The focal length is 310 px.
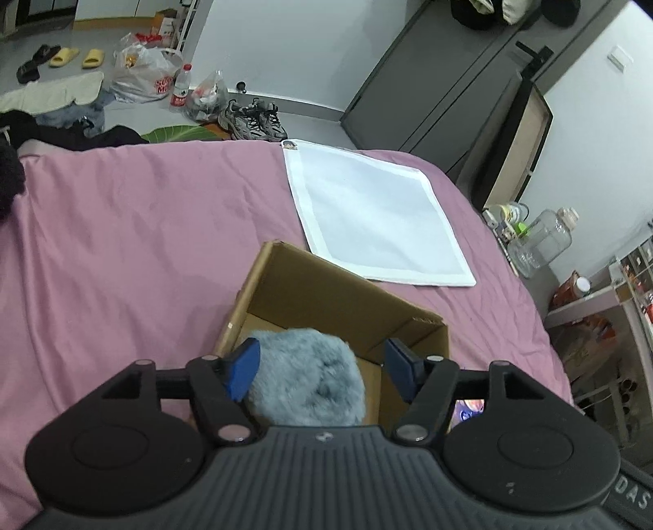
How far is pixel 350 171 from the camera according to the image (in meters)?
0.443

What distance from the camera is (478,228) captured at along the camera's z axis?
56.1cm

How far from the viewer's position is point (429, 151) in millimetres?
1183

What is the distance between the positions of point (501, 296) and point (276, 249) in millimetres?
447

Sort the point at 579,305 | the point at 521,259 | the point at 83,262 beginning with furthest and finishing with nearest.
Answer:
1. the point at 521,259
2. the point at 579,305
3. the point at 83,262

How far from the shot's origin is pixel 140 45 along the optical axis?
768mm

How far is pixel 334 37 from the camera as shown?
1.062 m

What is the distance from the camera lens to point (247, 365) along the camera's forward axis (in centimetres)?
11.9

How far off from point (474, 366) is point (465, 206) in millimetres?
376

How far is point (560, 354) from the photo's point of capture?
72.5 cm

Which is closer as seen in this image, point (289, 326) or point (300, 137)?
point (289, 326)

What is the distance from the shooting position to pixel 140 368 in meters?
0.084

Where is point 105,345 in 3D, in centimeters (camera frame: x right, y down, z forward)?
(-16.5, 5.6, 18.3)

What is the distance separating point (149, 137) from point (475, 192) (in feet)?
3.465

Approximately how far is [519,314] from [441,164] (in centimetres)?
86.7

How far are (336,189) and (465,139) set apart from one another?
0.944m

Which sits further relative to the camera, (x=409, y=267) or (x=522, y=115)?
(x=522, y=115)

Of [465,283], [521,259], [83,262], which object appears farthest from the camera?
[521,259]

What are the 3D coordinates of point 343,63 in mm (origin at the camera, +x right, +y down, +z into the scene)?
(95, -1006, 1218)

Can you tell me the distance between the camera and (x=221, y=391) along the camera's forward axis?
0.078m

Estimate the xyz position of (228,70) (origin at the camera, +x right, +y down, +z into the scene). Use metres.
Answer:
(-0.396, -0.844, 1.023)

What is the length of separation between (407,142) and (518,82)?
0.743 metres
